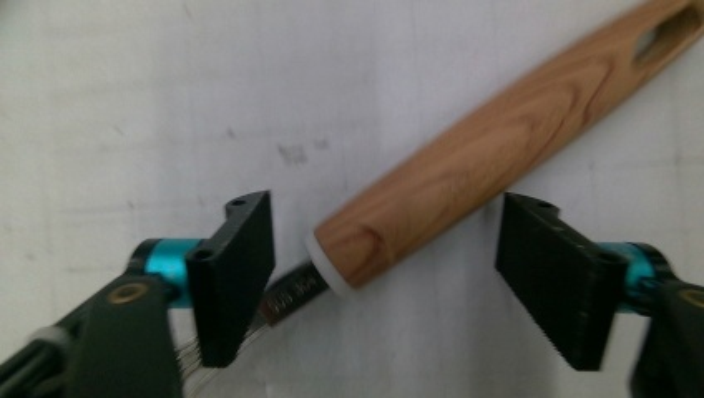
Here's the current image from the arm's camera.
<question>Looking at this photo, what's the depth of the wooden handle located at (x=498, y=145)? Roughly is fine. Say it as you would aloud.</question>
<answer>Nine centimetres.</answer>
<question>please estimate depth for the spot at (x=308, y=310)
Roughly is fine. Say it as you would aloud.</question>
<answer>Eleven centimetres.</answer>
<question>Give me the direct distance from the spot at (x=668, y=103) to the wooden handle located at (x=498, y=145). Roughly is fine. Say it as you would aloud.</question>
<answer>Six centimetres.</answer>
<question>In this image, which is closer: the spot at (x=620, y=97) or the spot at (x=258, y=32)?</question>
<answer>The spot at (x=620, y=97).</answer>
